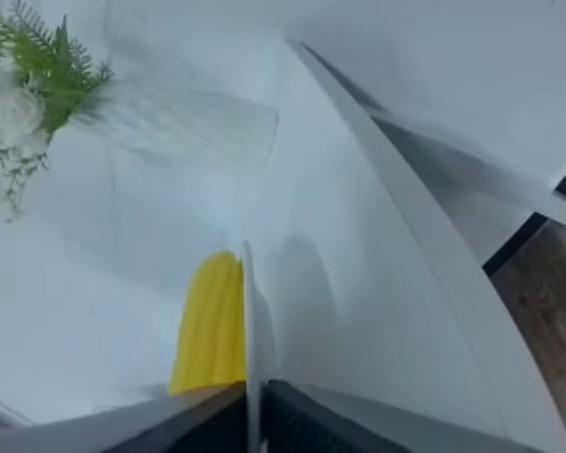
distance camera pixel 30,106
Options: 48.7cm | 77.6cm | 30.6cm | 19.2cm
19.2cm
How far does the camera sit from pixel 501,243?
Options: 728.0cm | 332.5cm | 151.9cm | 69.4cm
69.4cm
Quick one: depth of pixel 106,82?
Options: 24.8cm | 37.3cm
24.8cm
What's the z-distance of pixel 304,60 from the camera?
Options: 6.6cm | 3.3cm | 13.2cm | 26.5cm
26.5cm
